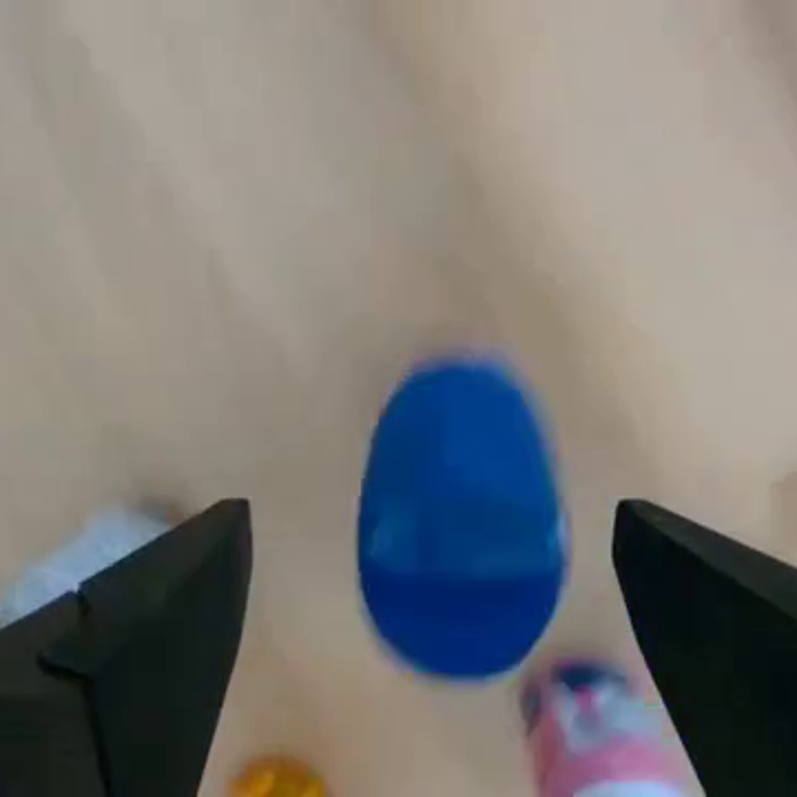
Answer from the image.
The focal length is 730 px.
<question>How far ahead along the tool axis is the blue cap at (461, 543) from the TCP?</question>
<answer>about 2.2 cm</answer>
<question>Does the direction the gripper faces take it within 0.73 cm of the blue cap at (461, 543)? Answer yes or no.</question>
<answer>no</answer>
